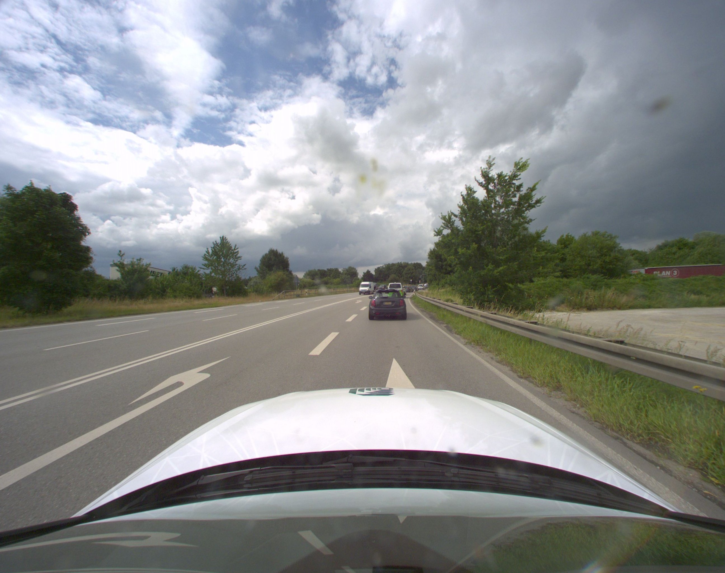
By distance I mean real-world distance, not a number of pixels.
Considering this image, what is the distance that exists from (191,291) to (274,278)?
16.1m

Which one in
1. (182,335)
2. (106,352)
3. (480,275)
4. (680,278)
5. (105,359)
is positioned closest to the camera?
(105,359)

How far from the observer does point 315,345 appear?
709 cm

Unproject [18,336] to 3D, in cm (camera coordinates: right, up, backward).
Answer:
(-1214, -175, -942)

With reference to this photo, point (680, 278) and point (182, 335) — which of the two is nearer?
point (182, 335)

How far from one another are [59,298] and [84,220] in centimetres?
559

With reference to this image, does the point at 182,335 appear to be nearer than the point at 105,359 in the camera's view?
No

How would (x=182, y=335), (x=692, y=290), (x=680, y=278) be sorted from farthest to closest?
(x=680, y=278) > (x=692, y=290) > (x=182, y=335)

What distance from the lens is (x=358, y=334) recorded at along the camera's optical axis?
28.2ft

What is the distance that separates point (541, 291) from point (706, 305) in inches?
658

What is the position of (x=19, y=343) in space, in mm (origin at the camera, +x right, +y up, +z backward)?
(-10247, -1714, -7987)

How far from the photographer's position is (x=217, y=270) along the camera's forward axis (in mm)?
39647

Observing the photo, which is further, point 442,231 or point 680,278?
point 680,278

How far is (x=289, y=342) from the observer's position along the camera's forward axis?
7.55 metres

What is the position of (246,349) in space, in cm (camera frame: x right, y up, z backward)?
(-300, -158, -671)

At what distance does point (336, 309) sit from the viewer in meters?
18.5

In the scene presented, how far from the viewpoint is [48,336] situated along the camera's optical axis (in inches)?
365

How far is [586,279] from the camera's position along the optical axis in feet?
112

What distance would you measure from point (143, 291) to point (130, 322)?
2140 cm

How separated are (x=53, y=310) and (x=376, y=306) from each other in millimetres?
21705

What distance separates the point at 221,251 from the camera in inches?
1541

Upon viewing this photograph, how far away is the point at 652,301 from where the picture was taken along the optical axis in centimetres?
3058

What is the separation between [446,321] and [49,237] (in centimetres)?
2466
